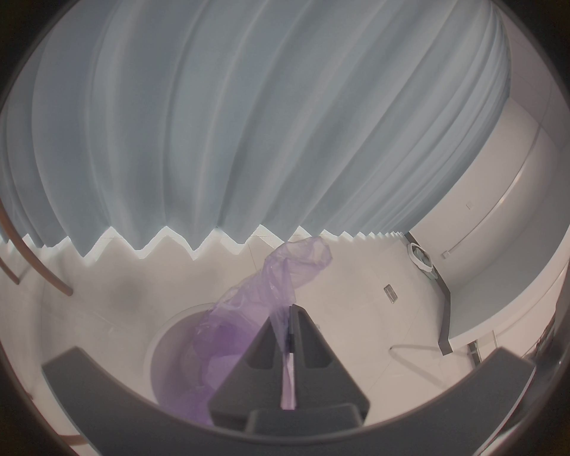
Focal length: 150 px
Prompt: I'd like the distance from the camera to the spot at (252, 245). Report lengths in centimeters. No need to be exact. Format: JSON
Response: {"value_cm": 62}

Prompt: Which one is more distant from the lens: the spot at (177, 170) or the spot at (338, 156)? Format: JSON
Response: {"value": "spot at (338, 156)"}

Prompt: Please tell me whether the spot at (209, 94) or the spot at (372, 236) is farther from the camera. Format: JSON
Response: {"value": "spot at (372, 236)"}

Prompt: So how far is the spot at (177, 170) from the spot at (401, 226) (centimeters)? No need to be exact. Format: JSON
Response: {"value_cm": 188}

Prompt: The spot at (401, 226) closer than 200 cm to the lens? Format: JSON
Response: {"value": true}

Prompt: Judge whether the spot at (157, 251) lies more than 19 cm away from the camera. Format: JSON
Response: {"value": true}

